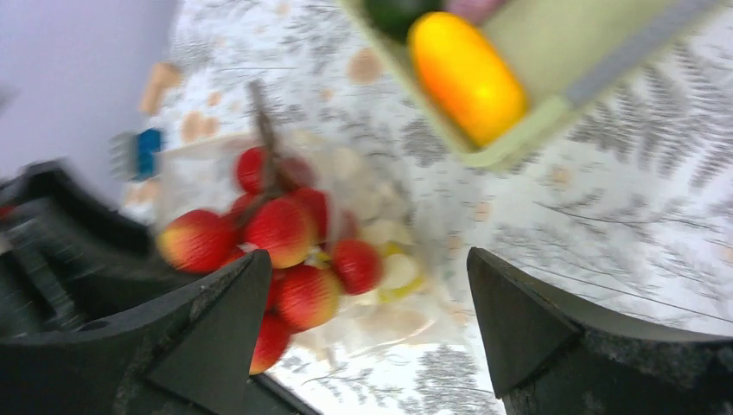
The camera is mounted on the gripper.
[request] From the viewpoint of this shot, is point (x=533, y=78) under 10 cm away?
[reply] No
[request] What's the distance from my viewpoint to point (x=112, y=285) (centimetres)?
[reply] About 19.8 cm
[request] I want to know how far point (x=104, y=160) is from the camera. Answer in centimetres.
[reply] About 62.3 cm
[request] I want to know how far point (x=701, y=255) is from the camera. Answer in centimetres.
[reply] About 22.9 cm
